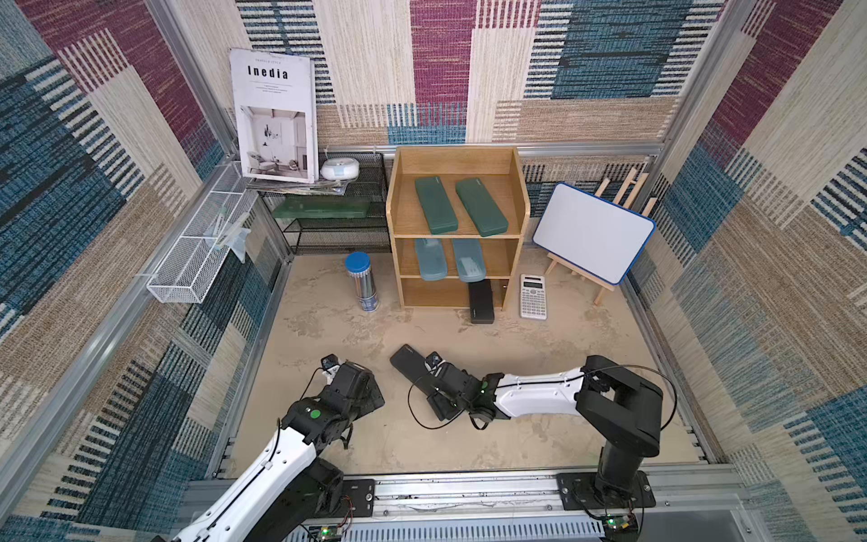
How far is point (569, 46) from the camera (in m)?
0.780
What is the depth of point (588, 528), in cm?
71.5
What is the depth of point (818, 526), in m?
0.618
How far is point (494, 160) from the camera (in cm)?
93.5
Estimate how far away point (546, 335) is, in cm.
100.5
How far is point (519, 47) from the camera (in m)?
0.780
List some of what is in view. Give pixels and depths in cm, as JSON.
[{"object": "green tray on rack", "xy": [291, 207], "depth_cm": 100.8}, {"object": "wooden easel", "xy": [601, 286], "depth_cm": 103.2}, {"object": "white round device", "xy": [337, 169], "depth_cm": 88.7}, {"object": "blue-lid metal canister", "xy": [358, 263], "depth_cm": 93.5}, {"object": "aluminium base rail", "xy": [340, 502], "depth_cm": 73.5}, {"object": "Inedia magazine", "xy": [277, 91], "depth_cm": 77.3}]
